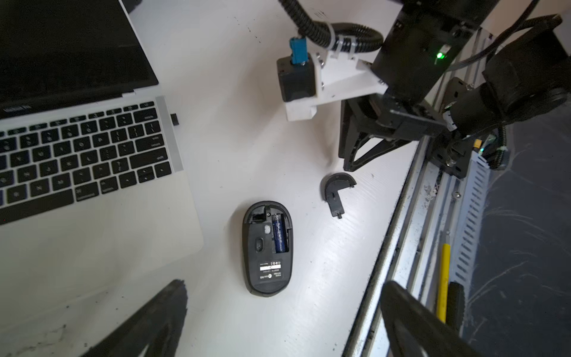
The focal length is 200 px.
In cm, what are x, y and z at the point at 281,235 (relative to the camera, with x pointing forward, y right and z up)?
(22.7, -0.4, -6.1)

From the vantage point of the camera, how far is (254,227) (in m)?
0.217

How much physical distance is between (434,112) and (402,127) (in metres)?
0.036

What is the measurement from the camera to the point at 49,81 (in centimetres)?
21.6

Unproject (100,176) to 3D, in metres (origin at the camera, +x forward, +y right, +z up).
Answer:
(0.230, -0.214, 0.001)

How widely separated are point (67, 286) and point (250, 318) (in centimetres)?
18.5

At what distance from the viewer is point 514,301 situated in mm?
277

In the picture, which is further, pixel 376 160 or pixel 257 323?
pixel 376 160

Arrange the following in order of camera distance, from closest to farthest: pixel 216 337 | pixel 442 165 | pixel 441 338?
1. pixel 441 338
2. pixel 216 337
3. pixel 442 165

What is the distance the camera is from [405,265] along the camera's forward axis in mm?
267

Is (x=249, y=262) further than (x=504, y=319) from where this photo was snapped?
No

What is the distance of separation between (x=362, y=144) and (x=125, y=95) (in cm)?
30.6

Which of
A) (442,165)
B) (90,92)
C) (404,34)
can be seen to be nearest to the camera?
(404,34)

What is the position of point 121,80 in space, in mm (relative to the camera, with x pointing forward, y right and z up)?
(245, -202, 112)

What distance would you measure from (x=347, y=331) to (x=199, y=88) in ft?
1.165

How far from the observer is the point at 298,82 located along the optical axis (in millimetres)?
169

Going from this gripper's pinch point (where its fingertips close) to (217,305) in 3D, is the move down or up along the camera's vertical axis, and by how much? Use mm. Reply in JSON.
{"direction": "down", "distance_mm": 81}

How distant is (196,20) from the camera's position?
324 mm

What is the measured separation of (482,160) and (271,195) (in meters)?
0.375

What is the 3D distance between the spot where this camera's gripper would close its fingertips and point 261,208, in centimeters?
13.8

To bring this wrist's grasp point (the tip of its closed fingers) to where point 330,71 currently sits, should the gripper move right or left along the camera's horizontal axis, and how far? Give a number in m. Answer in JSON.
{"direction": "right", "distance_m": 0.038}

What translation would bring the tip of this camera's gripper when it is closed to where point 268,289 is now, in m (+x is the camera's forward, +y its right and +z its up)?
(0.118, -0.017, -0.062)

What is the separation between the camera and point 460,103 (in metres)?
0.325

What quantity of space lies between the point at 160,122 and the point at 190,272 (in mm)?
182

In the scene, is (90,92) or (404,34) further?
(90,92)

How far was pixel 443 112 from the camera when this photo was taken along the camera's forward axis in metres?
0.358

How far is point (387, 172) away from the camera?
12.00 inches
